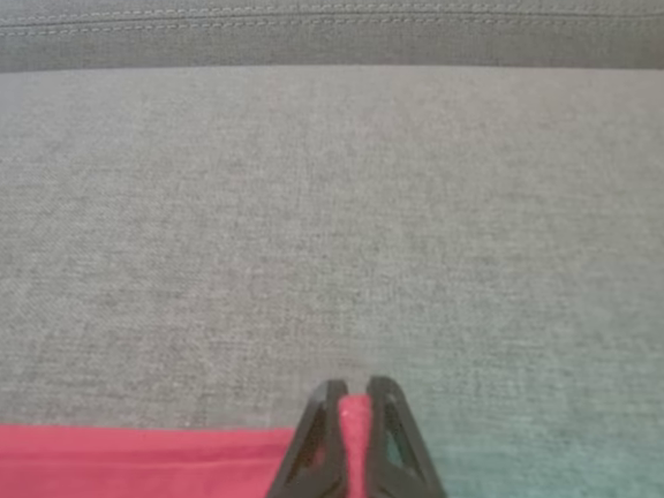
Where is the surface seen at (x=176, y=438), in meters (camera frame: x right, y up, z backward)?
(-0.028, -0.033, -0.097)

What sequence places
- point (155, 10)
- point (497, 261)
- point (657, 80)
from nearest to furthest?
1. point (497, 261)
2. point (657, 80)
3. point (155, 10)

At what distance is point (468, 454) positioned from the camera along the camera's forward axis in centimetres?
9.5

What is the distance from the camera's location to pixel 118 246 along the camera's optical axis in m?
0.138

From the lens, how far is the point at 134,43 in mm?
363

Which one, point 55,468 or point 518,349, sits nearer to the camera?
point 55,468

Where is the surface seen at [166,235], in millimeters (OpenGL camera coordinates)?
(-40, 3, -141)

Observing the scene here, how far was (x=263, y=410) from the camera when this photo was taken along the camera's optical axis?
10.2 cm

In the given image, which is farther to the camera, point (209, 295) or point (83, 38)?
point (83, 38)

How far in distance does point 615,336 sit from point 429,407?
0.146ft

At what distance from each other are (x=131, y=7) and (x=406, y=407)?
34.6 cm

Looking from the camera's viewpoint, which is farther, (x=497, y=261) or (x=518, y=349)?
(x=497, y=261)

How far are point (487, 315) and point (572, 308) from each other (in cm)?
1.9

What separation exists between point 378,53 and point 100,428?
0.993 feet

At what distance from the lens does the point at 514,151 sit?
17.2cm

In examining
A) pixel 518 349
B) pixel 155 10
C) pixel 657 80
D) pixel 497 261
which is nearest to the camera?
pixel 518 349

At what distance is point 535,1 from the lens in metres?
0.354

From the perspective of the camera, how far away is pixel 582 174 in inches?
6.40

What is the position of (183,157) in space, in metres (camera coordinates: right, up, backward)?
(-0.042, 0.025, -0.170)

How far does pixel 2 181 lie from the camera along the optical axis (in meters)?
0.161

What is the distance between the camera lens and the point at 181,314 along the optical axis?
121mm

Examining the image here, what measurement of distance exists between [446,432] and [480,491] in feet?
0.040

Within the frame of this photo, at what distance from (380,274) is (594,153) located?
0.281 ft
